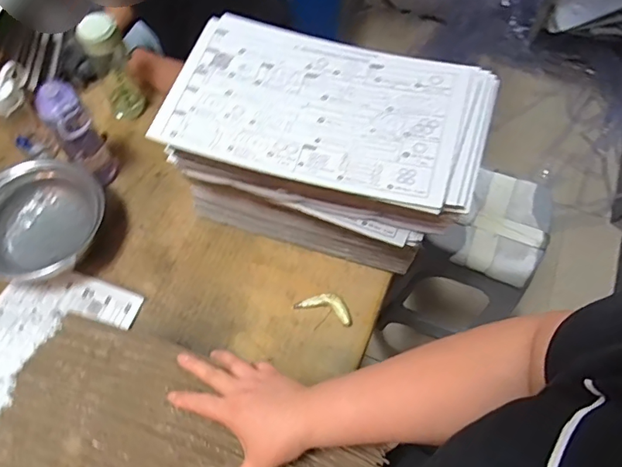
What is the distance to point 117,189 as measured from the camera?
0.894m

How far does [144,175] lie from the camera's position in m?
0.932

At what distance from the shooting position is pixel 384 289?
81.4cm

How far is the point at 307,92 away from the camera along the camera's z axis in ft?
2.250

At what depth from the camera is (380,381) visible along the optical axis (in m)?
0.397

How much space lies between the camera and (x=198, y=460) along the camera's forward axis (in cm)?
44.3

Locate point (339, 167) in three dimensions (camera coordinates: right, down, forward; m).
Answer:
(0.034, -0.085, 0.628)

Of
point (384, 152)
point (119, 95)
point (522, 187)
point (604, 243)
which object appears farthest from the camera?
point (604, 243)

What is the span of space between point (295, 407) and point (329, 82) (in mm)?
473

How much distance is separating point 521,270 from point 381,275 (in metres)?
0.483

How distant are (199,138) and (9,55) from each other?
508mm

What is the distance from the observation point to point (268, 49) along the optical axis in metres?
0.725

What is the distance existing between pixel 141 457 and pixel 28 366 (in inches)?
6.78

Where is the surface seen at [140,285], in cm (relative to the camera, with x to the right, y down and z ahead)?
(-30.8, 9.4, 79.7)

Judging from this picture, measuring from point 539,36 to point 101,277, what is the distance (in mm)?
2104

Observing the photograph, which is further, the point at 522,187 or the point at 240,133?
the point at 522,187

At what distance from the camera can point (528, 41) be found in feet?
7.124

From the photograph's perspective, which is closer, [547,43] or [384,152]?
[384,152]

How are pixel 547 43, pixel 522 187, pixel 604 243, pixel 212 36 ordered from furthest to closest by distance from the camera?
1. pixel 547 43
2. pixel 604 243
3. pixel 522 187
4. pixel 212 36

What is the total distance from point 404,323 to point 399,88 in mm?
896

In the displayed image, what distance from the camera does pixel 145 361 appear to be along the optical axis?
0.487m

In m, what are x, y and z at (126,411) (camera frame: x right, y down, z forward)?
(-0.199, 0.192, 0.461)

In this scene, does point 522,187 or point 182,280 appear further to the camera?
point 522,187
